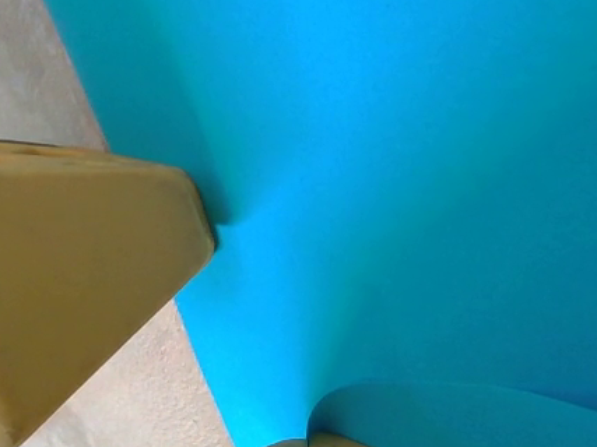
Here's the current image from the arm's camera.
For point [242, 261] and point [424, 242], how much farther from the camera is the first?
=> ~1.1 inches.
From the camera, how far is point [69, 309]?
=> ~2.6 inches.
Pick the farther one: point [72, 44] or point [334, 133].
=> Point [72, 44].
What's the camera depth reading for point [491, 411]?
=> ~2.4 inches.
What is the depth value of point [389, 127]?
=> ~2.3 inches.
